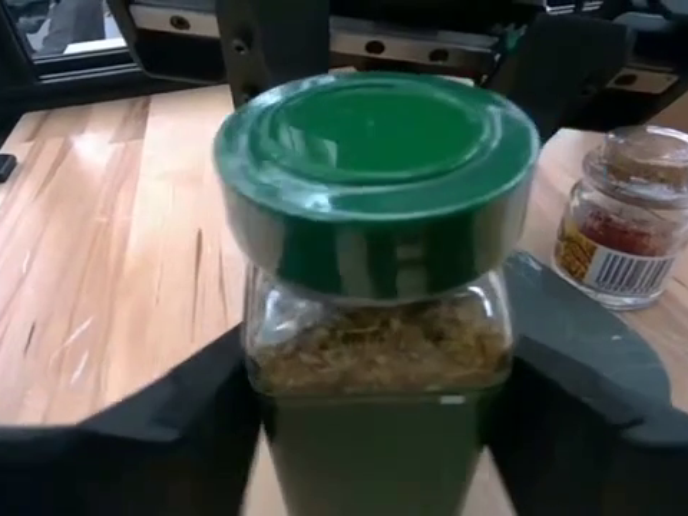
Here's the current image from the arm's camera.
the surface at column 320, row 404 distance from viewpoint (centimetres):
7
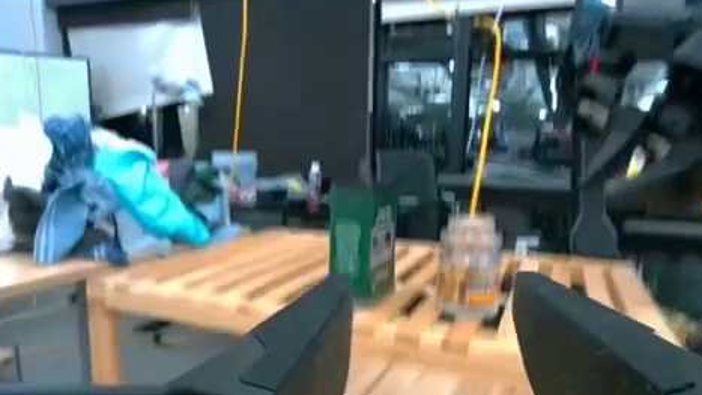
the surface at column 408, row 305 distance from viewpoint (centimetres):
33
